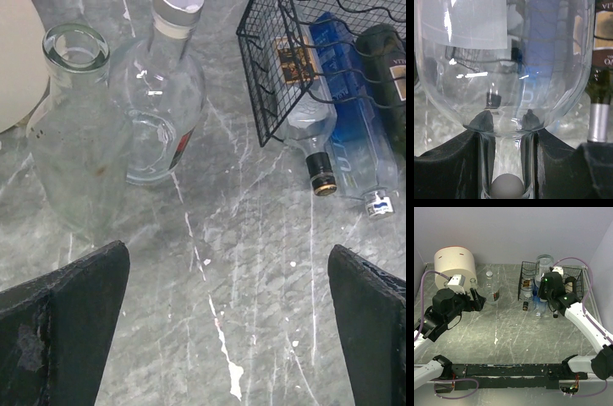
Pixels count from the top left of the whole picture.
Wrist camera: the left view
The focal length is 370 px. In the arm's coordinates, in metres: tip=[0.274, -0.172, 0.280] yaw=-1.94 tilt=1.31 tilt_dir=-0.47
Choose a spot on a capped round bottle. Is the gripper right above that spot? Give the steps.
Capped round bottle: pixel (160, 93)
Spot straight below the gripper: (144, 316)
Error right in the image ~ -0.026 m (measured in the arm's xy plane; from this camera angle, the point appears right of the landing spot)
Error up in the image ~ 0.164 m
Image right, in the arm's axes = (cos(yaw), sin(yaw)) = (cos(-1.94), sin(-1.94)) = (-0.361, -0.933)
Image up, in the arm's axes = (-sin(yaw), cos(yaw)) = (0.933, -0.361)
Move = error right * image right + error up * image up = -0.026 * (-0.361, -0.933) + 0.164 * (0.933, -0.361) = (0.162, -0.035) m
Target = tip + move = (0.274, -0.172) + (0.162, -0.035) = (0.436, -0.207) m
Length of the move = sqrt(0.162**2 + (-0.035)**2) = 0.166 m
Lined up (within 0.02 m)? 0.166 >= 0.02, so no
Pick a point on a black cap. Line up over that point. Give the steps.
Black cap: pixel (321, 172)
Spot straight below the gripper: (144, 316)
Error right in the image ~ 0.183 m
Error up in the image ~ 0.174 m
Image right, in the arm's axes = (cos(yaw), sin(yaw)) = (cos(-1.94), sin(-1.94)) = (-0.361, -0.933)
Image up, in the arm's axes = (-sin(yaw), cos(yaw)) = (0.933, -0.361)
Move = error right * image right + error up * image up = 0.183 * (-0.361, -0.933) + 0.174 * (0.933, -0.361) = (0.096, -0.234) m
Target = tip + move = (0.274, -0.172) + (0.096, -0.234) = (0.370, -0.406) m
Length of the move = sqrt(0.096**2 + (-0.234)**2) = 0.253 m
Lined up before moving (within 0.02 m)? 0.253 >= 0.02, so no
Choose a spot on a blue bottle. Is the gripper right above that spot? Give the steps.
Blue bottle: pixel (350, 110)
Spot straight below the gripper: (144, 316)
Error right in the image ~ 0.231 m
Error up in the image ~ 0.273 m
Image right, in the arm's axes = (cos(yaw), sin(yaw)) = (cos(-1.94), sin(-1.94)) = (-0.361, -0.933)
Image up, in the arm's axes = (-sin(yaw), cos(yaw)) = (0.933, -0.361)
Move = error right * image right + error up * image up = 0.231 * (-0.361, -0.933) + 0.273 * (0.933, -0.361) = (0.171, -0.314) m
Target = tip + move = (0.274, -0.172) + (0.171, -0.314) = (0.445, -0.486) m
Length of the move = sqrt(0.171**2 + (-0.314)**2) = 0.358 m
Lined up (within 0.02 m)? 0.358 >= 0.02, so no
